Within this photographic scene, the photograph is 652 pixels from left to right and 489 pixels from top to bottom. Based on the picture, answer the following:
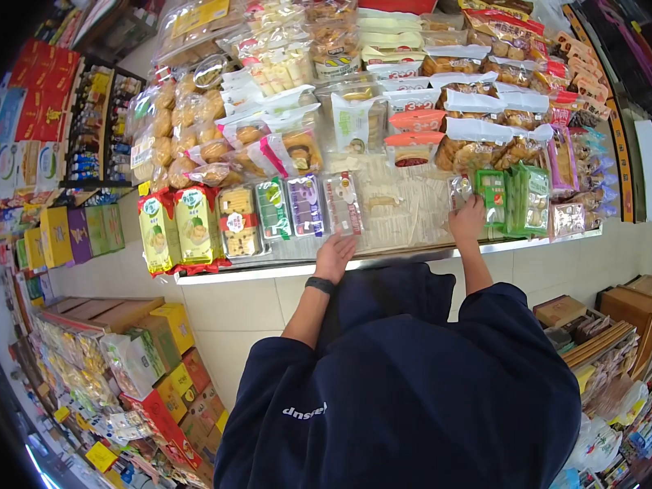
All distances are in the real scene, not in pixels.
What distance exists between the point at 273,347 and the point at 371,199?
1.526 feet

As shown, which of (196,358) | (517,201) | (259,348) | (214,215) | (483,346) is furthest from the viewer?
(196,358)

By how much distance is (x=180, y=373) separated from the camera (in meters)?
1.424

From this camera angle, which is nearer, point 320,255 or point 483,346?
point 483,346

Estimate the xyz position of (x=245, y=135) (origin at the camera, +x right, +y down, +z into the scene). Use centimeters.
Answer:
(-20.5, -27.3, 56.4)

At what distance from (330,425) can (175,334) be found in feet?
5.777

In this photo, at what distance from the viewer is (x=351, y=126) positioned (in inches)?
22.16

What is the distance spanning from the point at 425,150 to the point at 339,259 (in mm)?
356

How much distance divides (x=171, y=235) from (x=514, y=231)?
3.088ft

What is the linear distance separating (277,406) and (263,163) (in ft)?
1.785

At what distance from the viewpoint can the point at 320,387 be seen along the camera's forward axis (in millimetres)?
277

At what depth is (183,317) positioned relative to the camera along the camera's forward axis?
1649 mm

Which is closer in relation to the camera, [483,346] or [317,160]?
[483,346]

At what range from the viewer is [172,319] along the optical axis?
1.505 metres

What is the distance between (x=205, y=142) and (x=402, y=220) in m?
0.581

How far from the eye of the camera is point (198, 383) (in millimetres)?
1551

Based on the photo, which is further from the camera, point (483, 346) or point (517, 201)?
point (517, 201)

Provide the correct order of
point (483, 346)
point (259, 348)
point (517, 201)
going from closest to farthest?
point (483, 346) < point (259, 348) < point (517, 201)

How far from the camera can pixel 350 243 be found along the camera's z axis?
0.654 meters

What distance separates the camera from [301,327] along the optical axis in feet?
1.517

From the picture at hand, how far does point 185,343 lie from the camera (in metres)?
1.584

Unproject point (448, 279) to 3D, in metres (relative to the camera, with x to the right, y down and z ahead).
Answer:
(0.304, 0.087, 0.563)

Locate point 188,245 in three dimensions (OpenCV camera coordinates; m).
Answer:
(-0.389, 0.001, 0.628)
